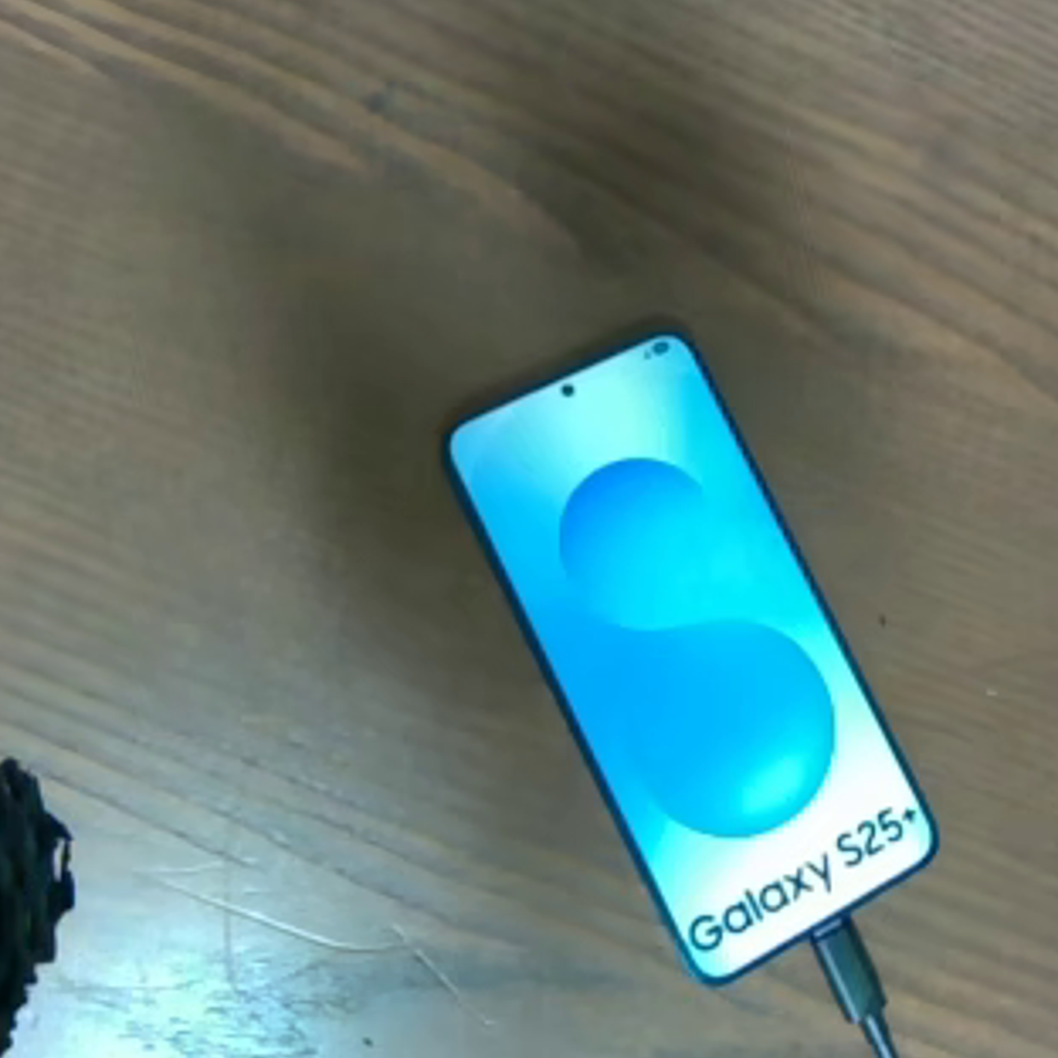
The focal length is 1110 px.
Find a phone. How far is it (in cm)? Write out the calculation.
Location: (720, 710)
Endpoints: (554, 379), (825, 921)
Size in the image = √((825 - 554)² + (921 - 379)²) = 606 px
Physical size ≈ 15.6 cm
Depth = focal length × physical size / size in the image = 1110 × 15.6 / 606 = 28.6 cm
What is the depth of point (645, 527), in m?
0.288
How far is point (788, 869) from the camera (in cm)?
27.9
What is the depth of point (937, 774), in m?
0.299
